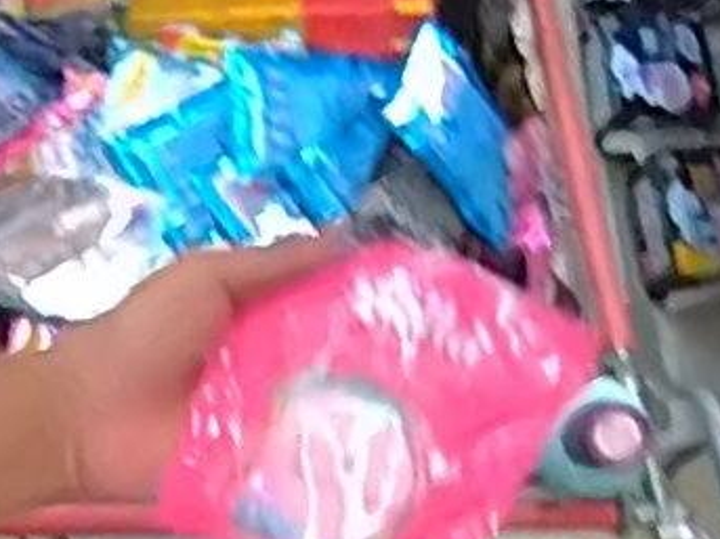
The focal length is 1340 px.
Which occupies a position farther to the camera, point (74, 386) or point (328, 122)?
point (328, 122)

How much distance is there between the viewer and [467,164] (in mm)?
682

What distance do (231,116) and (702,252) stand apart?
777 millimetres

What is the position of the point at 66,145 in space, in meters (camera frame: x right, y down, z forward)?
(-0.148, -0.063, 0.670)

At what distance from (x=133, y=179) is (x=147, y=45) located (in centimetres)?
9.6

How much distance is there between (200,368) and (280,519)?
0.068 m

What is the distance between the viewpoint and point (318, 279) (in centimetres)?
49.4

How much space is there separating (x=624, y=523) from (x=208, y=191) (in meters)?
0.250

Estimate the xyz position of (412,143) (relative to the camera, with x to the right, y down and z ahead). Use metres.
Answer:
(0.026, -0.063, 0.674)

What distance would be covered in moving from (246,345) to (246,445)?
41mm

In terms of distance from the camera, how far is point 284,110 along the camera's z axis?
0.673m

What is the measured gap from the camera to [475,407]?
466mm

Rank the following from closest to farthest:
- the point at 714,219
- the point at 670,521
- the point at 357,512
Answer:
the point at 357,512 < the point at 670,521 < the point at 714,219

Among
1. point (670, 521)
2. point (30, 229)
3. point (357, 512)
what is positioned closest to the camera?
point (357, 512)

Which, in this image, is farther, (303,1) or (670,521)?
(303,1)

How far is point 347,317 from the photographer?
470 millimetres

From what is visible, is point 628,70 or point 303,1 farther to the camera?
point 628,70

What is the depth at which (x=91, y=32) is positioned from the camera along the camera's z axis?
0.719m

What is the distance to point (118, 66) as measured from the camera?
0.691m

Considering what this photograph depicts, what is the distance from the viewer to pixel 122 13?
2.314ft

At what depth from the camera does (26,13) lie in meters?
0.681

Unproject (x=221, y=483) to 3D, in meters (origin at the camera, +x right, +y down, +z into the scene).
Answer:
(-0.047, 0.073, 0.449)

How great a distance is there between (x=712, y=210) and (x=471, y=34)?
2.150ft
